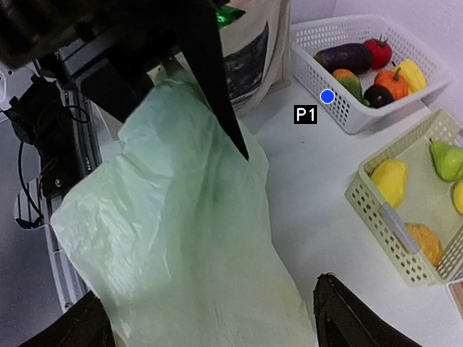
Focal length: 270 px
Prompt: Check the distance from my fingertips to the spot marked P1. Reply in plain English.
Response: From the end effector fingertips to the spot marked P1 it is 45 cm.

